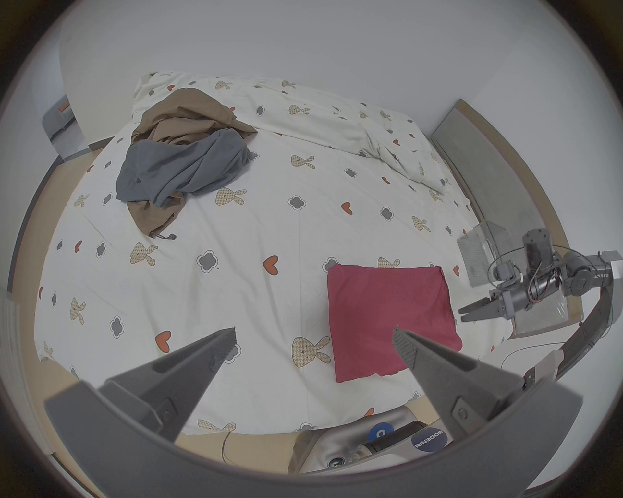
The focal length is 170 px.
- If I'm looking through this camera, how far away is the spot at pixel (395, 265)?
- Around 43.8 cm.
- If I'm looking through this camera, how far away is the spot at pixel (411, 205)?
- Around 56.5 cm.
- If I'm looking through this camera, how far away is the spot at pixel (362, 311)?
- Around 30.8 cm.
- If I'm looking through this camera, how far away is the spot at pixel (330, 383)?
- Around 28.4 cm.
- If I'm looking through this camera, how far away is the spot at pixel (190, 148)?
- Around 30.6 cm.
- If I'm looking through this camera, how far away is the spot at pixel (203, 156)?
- Around 32.8 cm.
